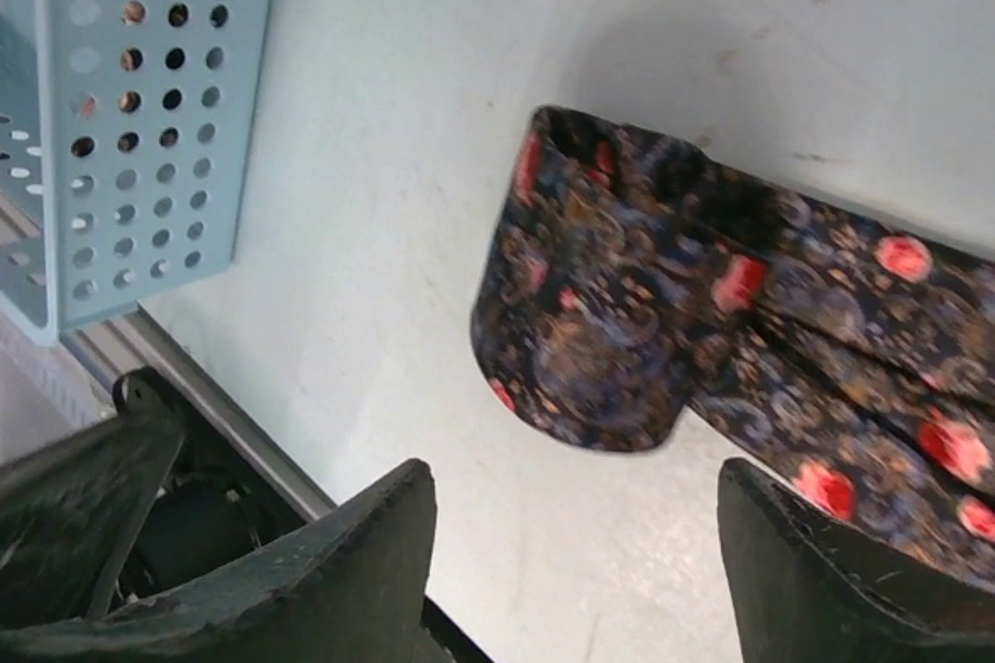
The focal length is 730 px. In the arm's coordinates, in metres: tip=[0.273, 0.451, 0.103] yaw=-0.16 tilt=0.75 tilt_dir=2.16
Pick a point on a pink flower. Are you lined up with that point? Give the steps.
Pink flower: pixel (901, 252)
Where the gripper would land, going straight down: (672, 399)
Offset right in the picture ~ 0.042 m
Offset up in the picture ~ 0.034 m
Picture right, in the arm's axes = (cos(yaw), sin(yaw)) = (cos(-0.16), sin(-0.16)) = (0.987, -0.159)
Picture up, in the arm's axes = (-sin(yaw), cos(yaw)) = (0.159, 0.987)
Move = offset right * picture right + offset up * picture up = 0.042 * (0.987, -0.159) + 0.034 * (0.159, 0.987) = (0.047, 0.027) m
Goal = tip + move = (0.273, 0.451) + (0.047, 0.027) = (0.320, 0.478) m
Length of the move = sqrt(0.047**2 + 0.027**2) = 0.054 m
Lined up (within 0.02 m)? 0.054 >= 0.02, so no
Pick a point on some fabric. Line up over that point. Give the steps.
Fabric: pixel (931, 383)
Where the gripper would land, going straight down: (672, 399)
Offset right in the picture ~ 0.054 m
Offset up in the picture ~ 0.002 m
Picture right, in the arm's axes = (cos(yaw), sin(yaw)) = (cos(-0.16), sin(-0.16)) = (0.987, -0.159)
Picture up, in the arm's axes = (-sin(yaw), cos(yaw)) = (0.159, 0.987)
Move = offset right * picture right + offset up * picture up = 0.054 * (0.987, -0.159) + 0.002 * (0.159, 0.987) = (0.054, -0.007) m
Goal = tip + move = (0.273, 0.451) + (0.054, -0.007) = (0.327, 0.444) m
Length of the move = sqrt(0.054**2 + (-0.007)**2) = 0.054 m
Lined up already (within 0.02 m)? 0.054 >= 0.02, so no
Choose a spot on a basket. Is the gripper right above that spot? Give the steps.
Basket: pixel (75, 78)
Where the gripper would land, going straight down: (672, 399)
Offset right in the picture ~ -0.188 m
Offset up in the picture ~ 0.081 m
Picture right, in the arm's axes = (cos(yaw), sin(yaw)) = (cos(-0.16), sin(-0.16)) = (0.987, -0.159)
Picture up, in the arm's axes = (-sin(yaw), cos(yaw)) = (0.159, 0.987)
Move = offset right * picture right + offset up * picture up = -0.188 * (0.987, -0.159) + 0.081 * (0.159, 0.987) = (-0.173, 0.110) m
Goal = tip + move = (0.273, 0.451) + (-0.173, 0.110) = (0.100, 0.561) m
Length of the move = sqrt((-0.173)**2 + 0.110**2) = 0.205 m
Lined up (within 0.02 m)? 0.205 >= 0.02, so no
